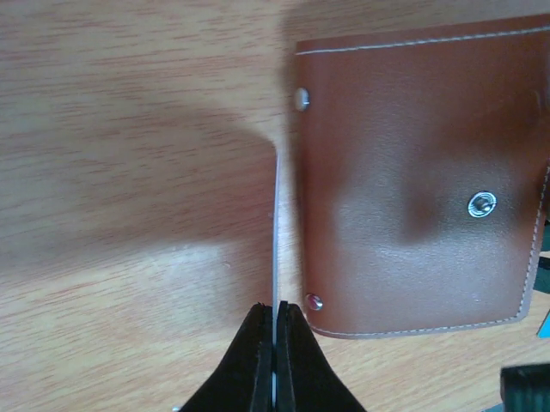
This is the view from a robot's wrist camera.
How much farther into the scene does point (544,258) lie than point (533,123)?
0.028 meters.
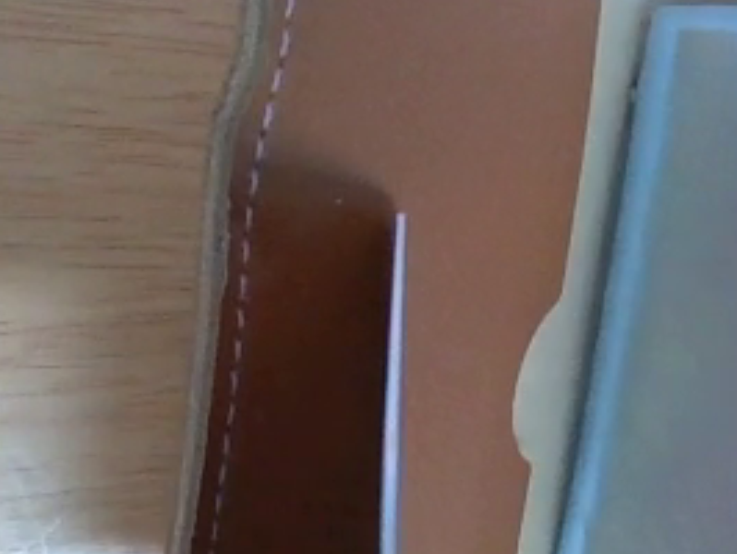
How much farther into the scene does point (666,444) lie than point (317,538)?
0.020 meters.
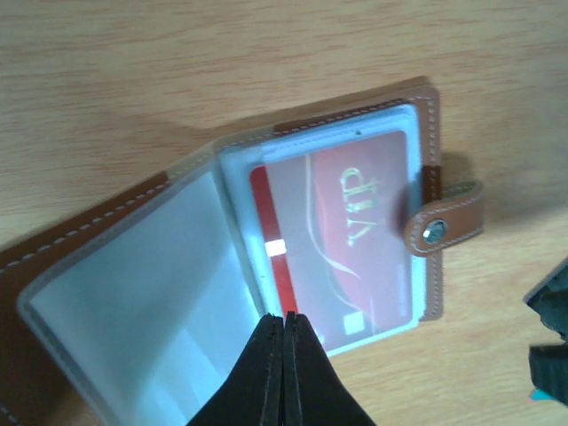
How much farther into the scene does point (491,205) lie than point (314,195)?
0.032 meters.
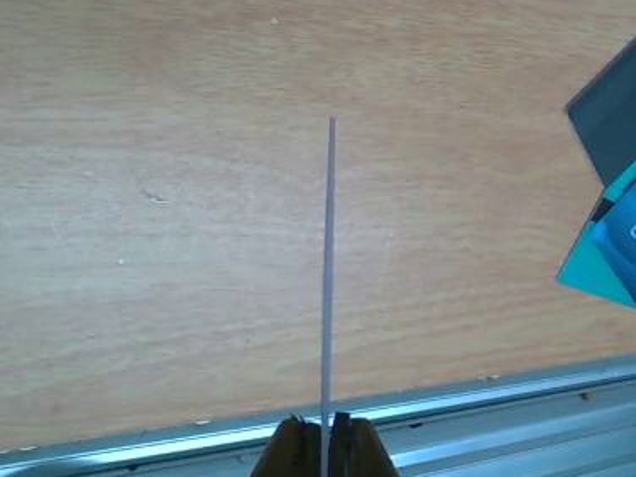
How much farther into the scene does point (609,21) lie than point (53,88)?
0.077 meters.
